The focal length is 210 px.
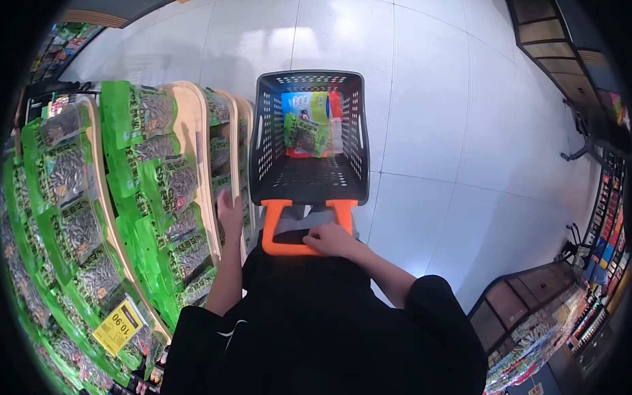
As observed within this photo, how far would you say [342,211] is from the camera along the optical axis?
61.8cm

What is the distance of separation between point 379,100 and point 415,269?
1406 mm

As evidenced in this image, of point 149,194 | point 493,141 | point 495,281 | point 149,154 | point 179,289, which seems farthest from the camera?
point 495,281

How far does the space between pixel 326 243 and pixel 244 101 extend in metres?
0.953

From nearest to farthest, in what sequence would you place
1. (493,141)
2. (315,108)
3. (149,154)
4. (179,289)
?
(149,154) → (179,289) → (315,108) → (493,141)

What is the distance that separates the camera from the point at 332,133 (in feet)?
3.315

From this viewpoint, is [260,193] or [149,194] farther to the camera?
[260,193]

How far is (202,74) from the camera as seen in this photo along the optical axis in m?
1.073

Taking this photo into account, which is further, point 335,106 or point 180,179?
point 335,106

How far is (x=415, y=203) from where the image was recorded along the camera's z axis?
4.538 feet

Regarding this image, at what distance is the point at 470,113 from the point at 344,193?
1.241 metres

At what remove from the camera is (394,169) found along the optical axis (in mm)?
1285

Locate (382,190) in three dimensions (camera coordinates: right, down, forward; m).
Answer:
(0.442, -0.046, 1.342)

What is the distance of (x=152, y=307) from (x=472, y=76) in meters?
2.296

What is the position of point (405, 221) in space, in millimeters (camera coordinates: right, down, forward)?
(657, 176, 1446)

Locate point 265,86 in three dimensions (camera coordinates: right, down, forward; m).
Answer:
(-0.191, -0.418, 0.694)

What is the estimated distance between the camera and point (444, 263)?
5.271ft

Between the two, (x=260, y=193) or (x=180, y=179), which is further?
(x=260, y=193)

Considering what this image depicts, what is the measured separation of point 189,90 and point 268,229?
1.656 feet

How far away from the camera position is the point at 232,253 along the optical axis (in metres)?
0.466

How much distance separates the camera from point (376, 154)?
123.6 centimetres

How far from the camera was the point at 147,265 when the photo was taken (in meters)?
0.450

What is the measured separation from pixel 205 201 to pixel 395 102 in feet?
3.783
